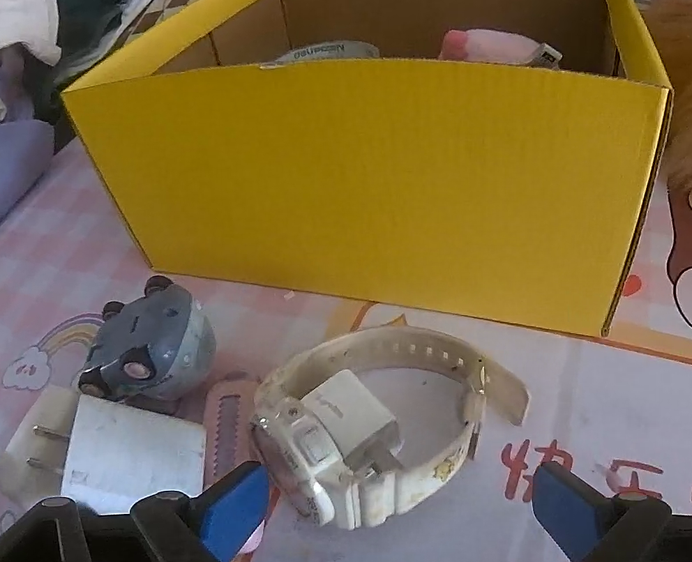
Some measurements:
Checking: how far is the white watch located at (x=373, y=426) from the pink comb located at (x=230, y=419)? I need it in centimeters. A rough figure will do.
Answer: Going straight from the white watch located at (x=373, y=426) to the pink comb located at (x=230, y=419) covers 6 centimeters.
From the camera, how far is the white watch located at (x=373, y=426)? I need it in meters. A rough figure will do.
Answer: The white watch located at (x=373, y=426) is at a depth of 0.17 meters.
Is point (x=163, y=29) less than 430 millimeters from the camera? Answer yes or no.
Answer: Yes
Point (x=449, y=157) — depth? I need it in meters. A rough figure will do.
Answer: The z-distance from the camera to point (x=449, y=157) is 0.16 meters.
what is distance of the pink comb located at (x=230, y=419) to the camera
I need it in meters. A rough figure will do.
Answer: The depth of the pink comb located at (x=230, y=419) is 0.19 meters.
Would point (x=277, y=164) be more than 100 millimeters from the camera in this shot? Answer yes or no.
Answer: Yes
